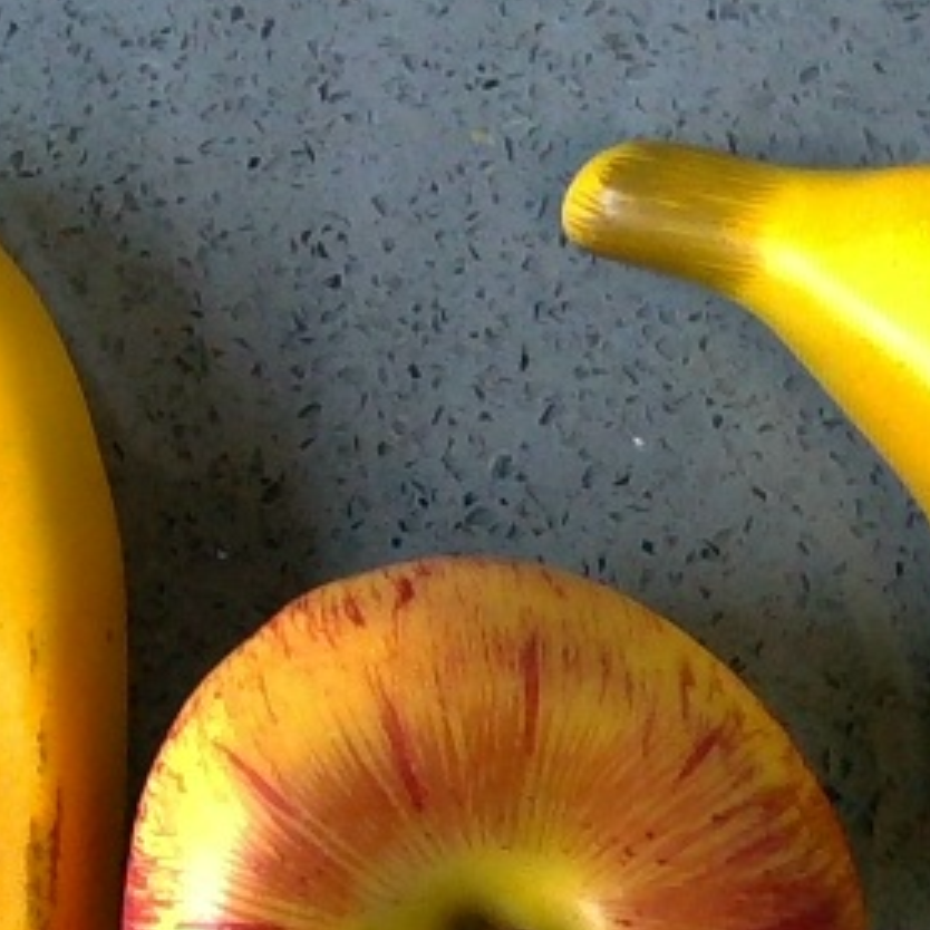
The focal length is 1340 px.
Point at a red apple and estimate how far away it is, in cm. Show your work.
Pixel: (496, 878)
Edge pixels: (132, 869), (854, 869)
Apparent span = 854 − 132 = 722 px
True span ≈ 6.7 cm
Depth = focal length × true span ÷ apparent span = 1340 × 6.7 ÷ 722 = 12.4 cm
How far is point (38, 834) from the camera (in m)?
0.149
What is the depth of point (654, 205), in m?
0.182
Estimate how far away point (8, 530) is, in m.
0.157
